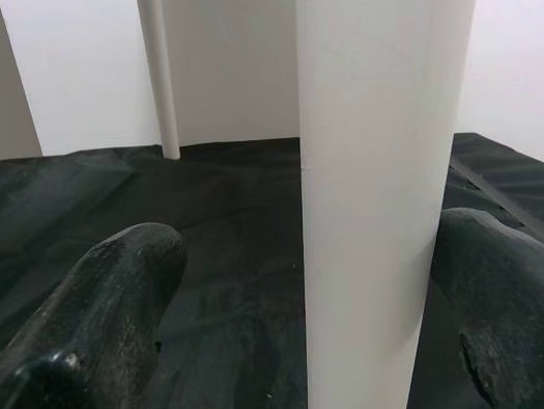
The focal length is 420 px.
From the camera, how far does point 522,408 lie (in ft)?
0.209

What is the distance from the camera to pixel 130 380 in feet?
0.220

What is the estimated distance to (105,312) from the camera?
0.207ft

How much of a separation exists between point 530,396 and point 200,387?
9.41 inches

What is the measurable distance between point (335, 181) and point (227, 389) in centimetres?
22.6

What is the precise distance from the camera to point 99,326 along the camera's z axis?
61 millimetres

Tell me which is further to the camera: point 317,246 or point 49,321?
point 317,246

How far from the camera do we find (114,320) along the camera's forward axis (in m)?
0.064

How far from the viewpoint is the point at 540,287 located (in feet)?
0.208

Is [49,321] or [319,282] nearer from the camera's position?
[49,321]

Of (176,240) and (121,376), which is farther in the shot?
(176,240)

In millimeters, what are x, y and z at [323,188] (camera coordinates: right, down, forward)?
(10, -3, 83)

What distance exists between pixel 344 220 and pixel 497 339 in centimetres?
3.3

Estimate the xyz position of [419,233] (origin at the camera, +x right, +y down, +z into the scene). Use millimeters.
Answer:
(30, 6, 85)

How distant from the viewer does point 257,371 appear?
0.282m

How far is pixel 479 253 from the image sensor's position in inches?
3.03

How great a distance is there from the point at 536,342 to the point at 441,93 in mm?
42

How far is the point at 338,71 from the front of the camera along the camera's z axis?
0.237ft

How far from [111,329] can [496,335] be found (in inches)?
2.42

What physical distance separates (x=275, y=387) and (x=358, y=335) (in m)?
0.193

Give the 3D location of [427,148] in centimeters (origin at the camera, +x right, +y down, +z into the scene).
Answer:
(2.9, -1.0, 7.8)
